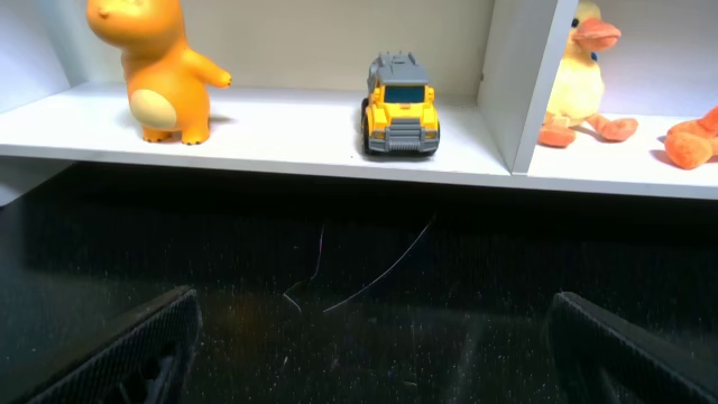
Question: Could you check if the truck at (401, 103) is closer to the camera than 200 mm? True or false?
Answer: False.

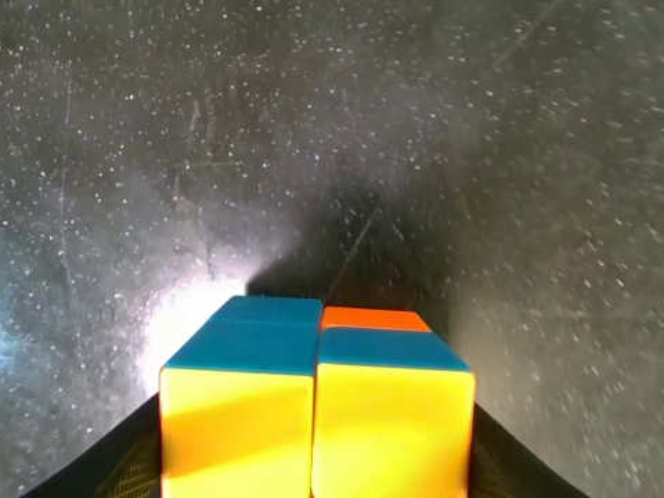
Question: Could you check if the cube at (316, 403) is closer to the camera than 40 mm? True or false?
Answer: False.

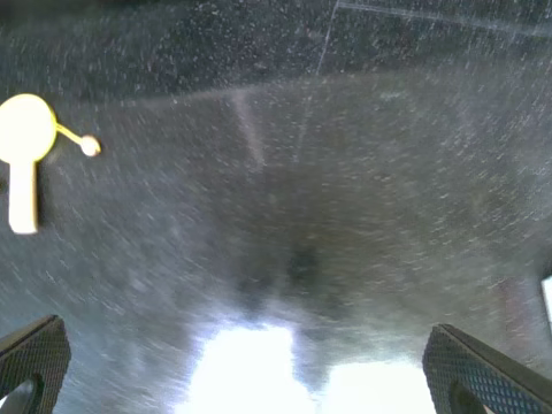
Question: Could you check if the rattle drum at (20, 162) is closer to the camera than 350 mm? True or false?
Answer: True.

